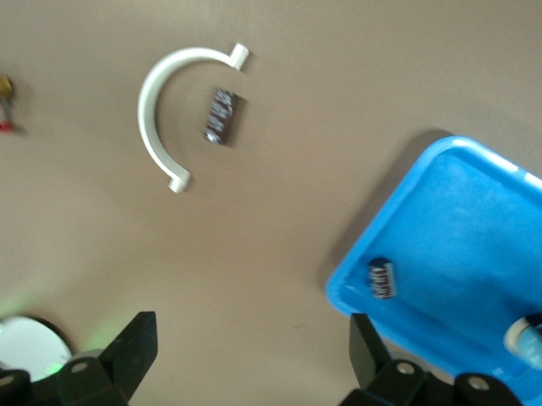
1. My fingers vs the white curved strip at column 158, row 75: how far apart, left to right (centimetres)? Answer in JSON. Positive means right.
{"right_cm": -13}
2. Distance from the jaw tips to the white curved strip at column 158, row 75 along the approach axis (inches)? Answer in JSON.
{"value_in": 10}
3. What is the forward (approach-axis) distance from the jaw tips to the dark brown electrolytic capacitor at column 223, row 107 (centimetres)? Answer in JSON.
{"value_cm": 23}
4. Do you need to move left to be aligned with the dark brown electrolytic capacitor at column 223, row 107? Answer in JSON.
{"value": true}
